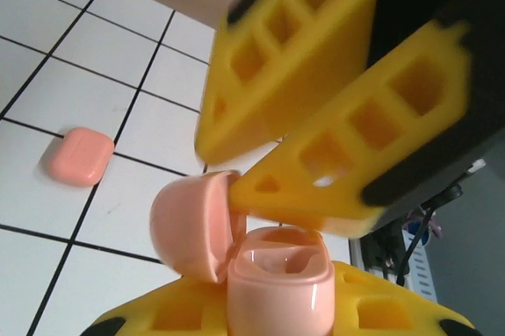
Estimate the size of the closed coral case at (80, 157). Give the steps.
Real size ≈ 5.6 cm
Edge pixels: (68, 183), (94, 131)
Size in the image = √((94 - 68)² + (183 - 131)²) = 58 px
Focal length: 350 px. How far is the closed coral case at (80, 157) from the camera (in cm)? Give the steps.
Depth = focal length × real size / size in the image = 350 × 5.6 / 58 = 33.8 cm
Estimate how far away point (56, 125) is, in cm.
34.5
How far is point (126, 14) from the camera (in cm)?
48.4
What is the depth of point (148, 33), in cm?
48.4
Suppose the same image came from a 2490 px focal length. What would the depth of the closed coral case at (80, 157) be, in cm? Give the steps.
Depth = focal length × real size / size in the image = 2490 × 5.6 / 58 = 240.4 cm
